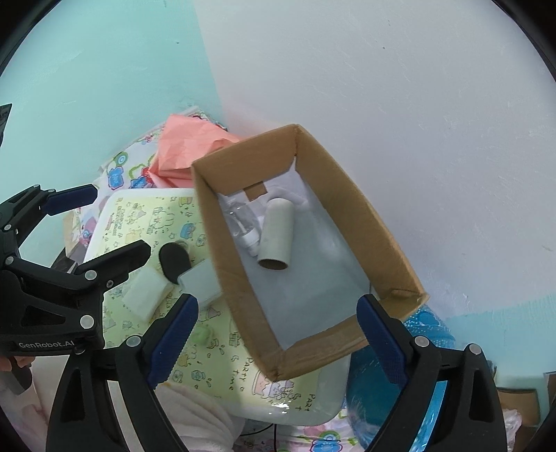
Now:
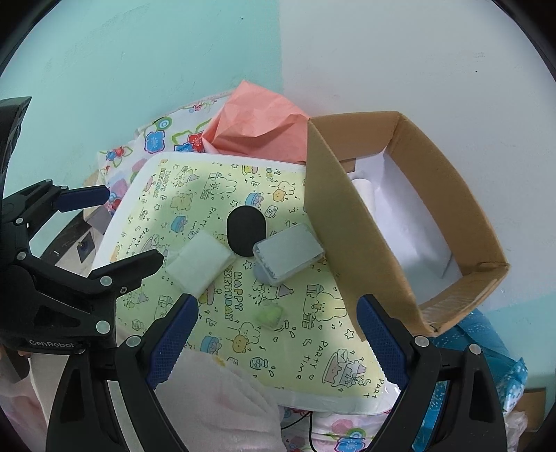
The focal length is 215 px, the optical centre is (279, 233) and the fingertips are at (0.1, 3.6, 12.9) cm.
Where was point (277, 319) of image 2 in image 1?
[206, 338]
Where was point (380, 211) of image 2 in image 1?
[304, 228]
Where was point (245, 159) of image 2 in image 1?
[182, 191]
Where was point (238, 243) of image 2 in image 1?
[172, 274]
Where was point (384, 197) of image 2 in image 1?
[311, 212]
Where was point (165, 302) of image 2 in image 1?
[127, 326]
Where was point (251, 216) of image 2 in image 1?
[176, 250]
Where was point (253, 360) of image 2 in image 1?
[194, 372]
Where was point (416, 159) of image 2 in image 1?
[318, 173]
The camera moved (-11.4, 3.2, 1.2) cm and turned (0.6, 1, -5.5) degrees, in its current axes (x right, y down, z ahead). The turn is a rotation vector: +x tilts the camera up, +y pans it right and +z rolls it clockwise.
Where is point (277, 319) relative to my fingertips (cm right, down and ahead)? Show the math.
Same point in image 1: (206, 338)
Lens distortion: too large to triangulate
Estimated depth ~ 24.2 cm
Right of the camera ~ -0.2 cm
Down from the camera ~ 10.2 cm
Offset = (right, down, depth) - fingertips = (-0.2, 10.2, 24.2) - (0.1, 3.6, 12.9) = (-0.3, 6.6, 11.3) cm
Is that point where the fingertips would close? no
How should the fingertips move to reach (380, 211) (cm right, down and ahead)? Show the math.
Same point in image 1: (304, 228)
Lens distortion: too large to triangulate
Estimated depth ~ 28.8 cm
Right of the camera ~ 14.8 cm
Down from the camera ~ -3.3 cm
Offset = (right, down, depth) - fingertips = (14.8, -3.3, 28.8) - (0.1, 3.6, 12.9) = (14.7, -6.9, 15.9) cm
Is that point where the fingertips would close? no
